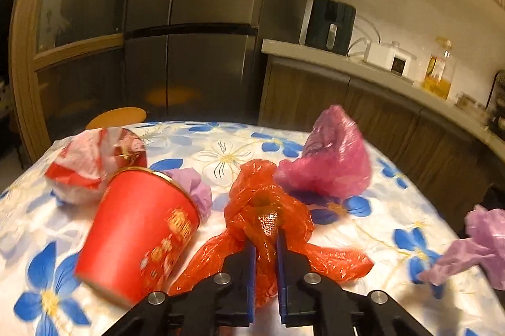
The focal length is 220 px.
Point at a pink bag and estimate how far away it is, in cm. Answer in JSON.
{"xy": [331, 156], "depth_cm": 16.1}
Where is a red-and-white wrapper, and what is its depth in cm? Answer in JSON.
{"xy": [86, 163], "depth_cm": 13.8}
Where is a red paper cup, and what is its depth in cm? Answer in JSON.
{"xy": [138, 233], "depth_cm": 10.8}
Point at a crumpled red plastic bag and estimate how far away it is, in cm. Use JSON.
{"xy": [268, 198], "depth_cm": 13.0}
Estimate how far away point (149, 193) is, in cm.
12.5
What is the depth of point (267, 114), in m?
0.856
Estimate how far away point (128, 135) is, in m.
0.179
